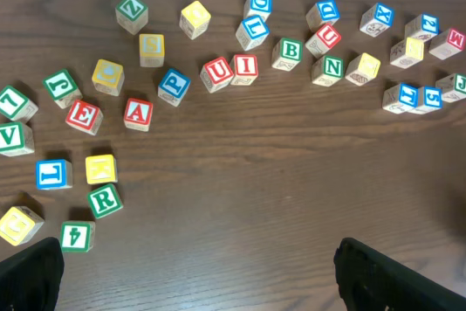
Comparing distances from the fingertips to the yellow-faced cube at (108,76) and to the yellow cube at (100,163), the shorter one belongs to the yellow cube.
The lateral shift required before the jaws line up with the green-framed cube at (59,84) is 0.16 m to the left.
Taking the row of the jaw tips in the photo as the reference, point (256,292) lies below it.
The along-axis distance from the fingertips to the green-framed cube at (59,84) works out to 0.26 m.
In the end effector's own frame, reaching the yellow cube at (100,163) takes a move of 0.11 m to the left, 0.08 m down and 0.21 m forward.
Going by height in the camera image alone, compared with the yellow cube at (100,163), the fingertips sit lower.
